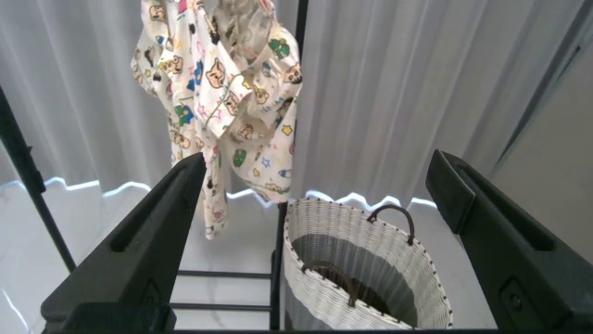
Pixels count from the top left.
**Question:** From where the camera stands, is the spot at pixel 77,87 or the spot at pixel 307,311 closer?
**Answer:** the spot at pixel 307,311

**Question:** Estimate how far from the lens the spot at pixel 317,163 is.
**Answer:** 1.52m

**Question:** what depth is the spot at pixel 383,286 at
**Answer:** 0.97m

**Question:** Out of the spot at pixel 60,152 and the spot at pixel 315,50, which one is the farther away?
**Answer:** the spot at pixel 60,152

